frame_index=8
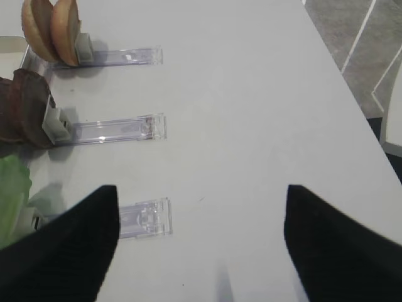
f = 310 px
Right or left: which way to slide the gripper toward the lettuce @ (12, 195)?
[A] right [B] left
B
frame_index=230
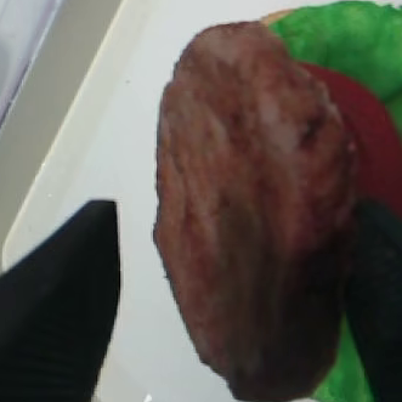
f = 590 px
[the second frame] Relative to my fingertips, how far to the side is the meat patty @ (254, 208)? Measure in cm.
Right 0.4cm
